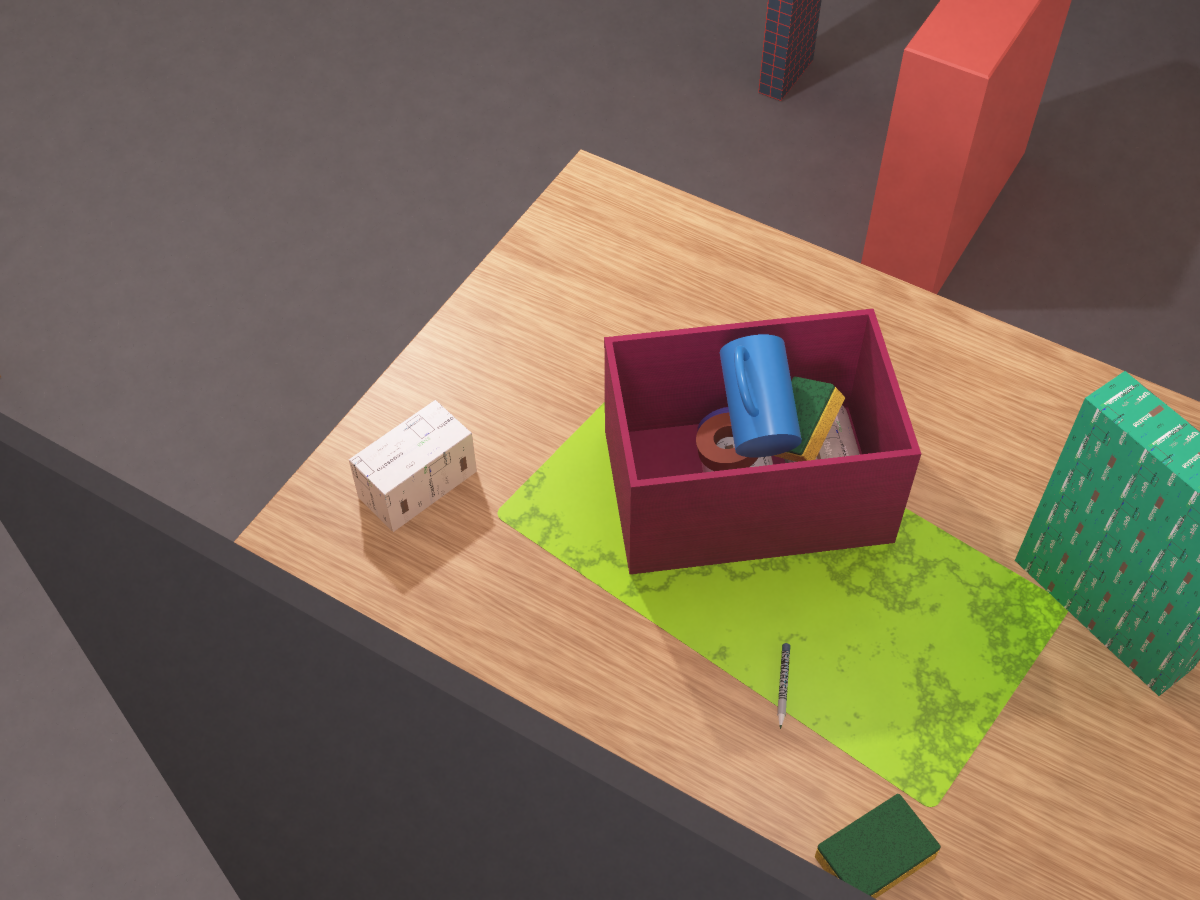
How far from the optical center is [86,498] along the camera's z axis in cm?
108.1

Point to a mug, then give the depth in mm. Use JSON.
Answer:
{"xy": [760, 396], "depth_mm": 1487}

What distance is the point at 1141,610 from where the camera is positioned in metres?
1.437

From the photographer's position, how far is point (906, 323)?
1.789 meters

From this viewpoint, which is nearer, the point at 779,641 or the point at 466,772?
the point at 466,772

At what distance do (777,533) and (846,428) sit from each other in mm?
150

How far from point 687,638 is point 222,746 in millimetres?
491

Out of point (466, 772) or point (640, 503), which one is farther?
point (640, 503)

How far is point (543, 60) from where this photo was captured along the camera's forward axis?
3487 mm

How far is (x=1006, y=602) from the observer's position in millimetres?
1552

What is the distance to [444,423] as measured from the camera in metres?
1.607

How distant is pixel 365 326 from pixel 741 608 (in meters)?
1.633

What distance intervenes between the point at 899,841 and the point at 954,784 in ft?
0.336

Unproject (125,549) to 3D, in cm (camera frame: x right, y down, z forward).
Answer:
(-37.3, 7.8, 112.2)

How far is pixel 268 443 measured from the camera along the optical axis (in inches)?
110.64

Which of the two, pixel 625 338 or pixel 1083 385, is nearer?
pixel 625 338

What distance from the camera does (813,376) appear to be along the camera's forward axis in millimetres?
1649

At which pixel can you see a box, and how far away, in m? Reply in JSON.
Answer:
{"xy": [1126, 531], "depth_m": 1.394}

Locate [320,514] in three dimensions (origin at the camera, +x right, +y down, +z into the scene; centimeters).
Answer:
(-31.8, 7.3, 162.7)
